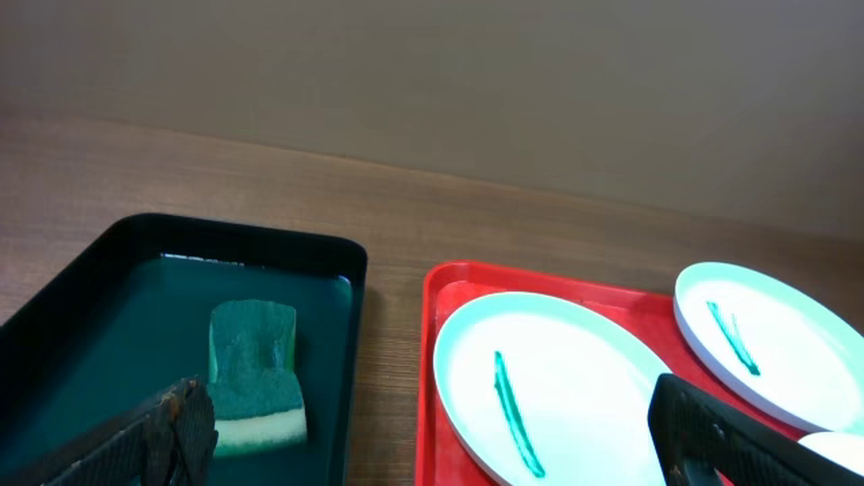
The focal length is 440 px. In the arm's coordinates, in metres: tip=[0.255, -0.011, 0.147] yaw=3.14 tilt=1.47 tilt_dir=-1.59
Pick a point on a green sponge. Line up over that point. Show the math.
Green sponge: pixel (253, 389)
Spot straight below the gripper: below the image
Offset right in the image ≈ -0.071 m
Offset up in the image ≈ 0.095 m
Image right, in the arm's axes = (cos(yaw), sin(yaw)) = (cos(3.14), sin(3.14)) = (-1.000, 0.002)
Image up, in the arm's axes = (-sin(yaw), cos(yaw)) = (-0.002, -1.000)
Move = offset right × image right + offset up × image up = -0.071 × (-1.000, 0.002) + 0.095 × (-0.002, -1.000) = (0.071, -0.095) m
Goal = tip + move = (0.255, -0.011) + (0.071, -0.095) = (0.326, -0.106) m
Distance to move = √(0.071² + (-0.095)²) = 0.119 m
Lined up before the move (within 0.02 m)? 0.119 ≥ 0.02, so no
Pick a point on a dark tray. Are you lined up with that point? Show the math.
Dark tray: pixel (103, 339)
Spot straight below the gripper: below the image
Offset right in the image ≈ -0.178 m
Offset up in the image ≈ 0.136 m
Image right, in the arm's axes = (cos(yaw), sin(yaw)) = (cos(3.14), sin(3.14)) = (-1.000, 0.002)
Image up, in the arm's axes = (-sin(yaw), cos(yaw)) = (-0.002, -1.000)
Move = offset right × image right + offset up × image up = -0.178 × (-1.000, 0.002) + 0.136 × (-0.002, -1.000) = (0.178, -0.136) m
Goal = tip + move = (0.255, -0.011) + (0.178, -0.136) = (0.433, -0.147) m
Distance to move = √(0.178² + (-0.136)²) = 0.224 m
Lined up (within 0.02 m)? 0.224 ≥ 0.02, so no
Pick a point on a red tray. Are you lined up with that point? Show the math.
Red tray: pixel (461, 281)
Spot straight below the gripper: below the image
Offset right in the image ≈ 0.060 m
Offset up in the image ≈ 0.261 m
Image right, in the arm's axes = (cos(yaw), sin(yaw)) = (cos(3.14), sin(3.14)) = (-1.000, 0.002)
Image up, in the arm's axes = (-sin(yaw), cos(yaw)) = (-0.002, -1.000)
Move = offset right × image right + offset up × image up = 0.060 × (-1.000, 0.002) + 0.261 × (-0.002, -1.000) = (-0.061, -0.261) m
Goal = tip + move = (0.255, -0.011) + (-0.061, -0.261) = (0.194, -0.272) m
Distance to move = √((-0.061)² + (-0.261)²) = 0.268 m
Lined up (within 0.02 m)? 0.268 ≥ 0.02, so no
